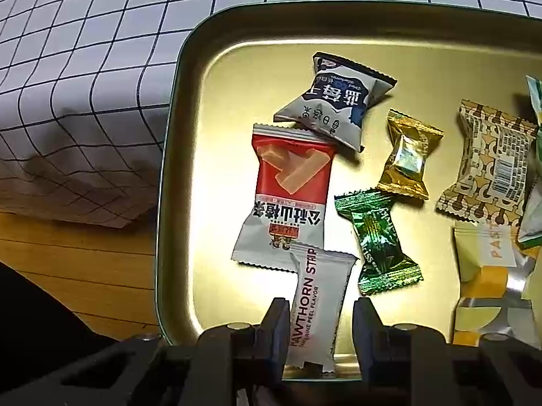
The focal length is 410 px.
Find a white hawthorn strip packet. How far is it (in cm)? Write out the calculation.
Position in the image: (317, 304)
Edges: (300, 366), (324, 250)
Size in the image = sqrt((324 - 300)**2 + (366 - 250)**2) = 118 px
True size ~ 6.2 cm
Depth = focal length * true size / size in the image = 410 * 6.2 / 118 = 21.5 cm
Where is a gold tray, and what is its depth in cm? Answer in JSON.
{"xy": [185, 182], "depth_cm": 22.9}
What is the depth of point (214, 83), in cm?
24.7
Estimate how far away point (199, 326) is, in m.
0.214
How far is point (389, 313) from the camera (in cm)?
21.7
